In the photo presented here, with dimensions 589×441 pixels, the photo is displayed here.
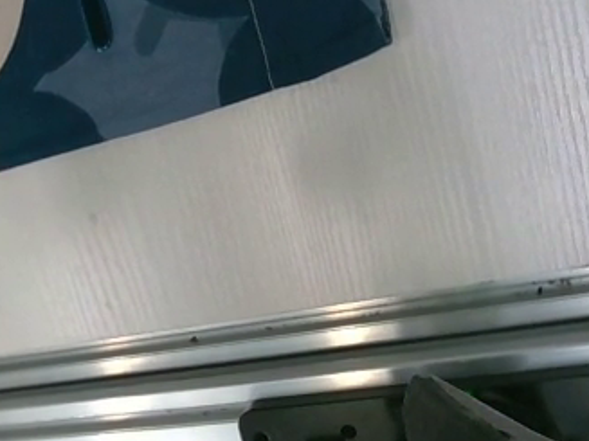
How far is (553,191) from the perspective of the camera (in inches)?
10.71

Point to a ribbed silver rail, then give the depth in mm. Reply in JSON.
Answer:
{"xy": [175, 371], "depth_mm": 326}

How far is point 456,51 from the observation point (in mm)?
266

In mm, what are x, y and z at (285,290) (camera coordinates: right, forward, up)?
(-4, 302, -30)

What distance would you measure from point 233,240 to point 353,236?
0.167ft

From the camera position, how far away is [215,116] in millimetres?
290

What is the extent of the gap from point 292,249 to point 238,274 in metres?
0.027

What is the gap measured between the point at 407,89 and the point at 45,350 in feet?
0.687

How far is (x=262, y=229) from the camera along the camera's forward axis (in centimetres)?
29.8

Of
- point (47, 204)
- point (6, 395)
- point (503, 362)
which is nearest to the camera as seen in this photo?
point (503, 362)

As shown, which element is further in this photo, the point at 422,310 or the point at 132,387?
the point at 132,387

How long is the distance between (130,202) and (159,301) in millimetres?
47

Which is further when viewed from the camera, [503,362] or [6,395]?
[6,395]

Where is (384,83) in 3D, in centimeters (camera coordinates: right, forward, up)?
(3.3, 27.4, 5.0)

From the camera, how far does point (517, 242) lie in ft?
0.915

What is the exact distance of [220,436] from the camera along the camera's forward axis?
0.325 meters

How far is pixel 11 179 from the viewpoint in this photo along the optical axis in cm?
31.6

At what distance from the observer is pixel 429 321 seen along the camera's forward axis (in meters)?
0.295
